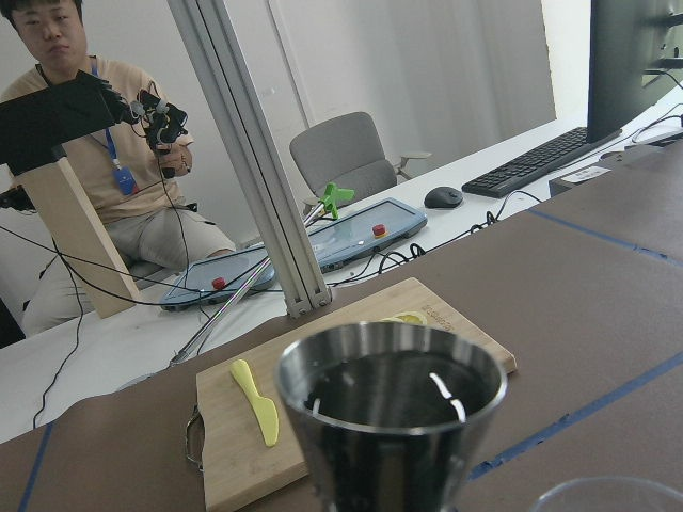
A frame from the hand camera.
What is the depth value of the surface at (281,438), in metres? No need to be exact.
approximately 0.50 metres
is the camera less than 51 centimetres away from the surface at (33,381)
no
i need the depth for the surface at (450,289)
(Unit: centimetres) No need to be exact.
approximately 68 centimetres
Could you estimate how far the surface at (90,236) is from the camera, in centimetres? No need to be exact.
approximately 120 centimetres
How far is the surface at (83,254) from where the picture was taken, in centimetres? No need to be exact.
approximately 121 centimetres
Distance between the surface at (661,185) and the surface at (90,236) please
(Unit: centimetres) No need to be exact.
approximately 119 centimetres
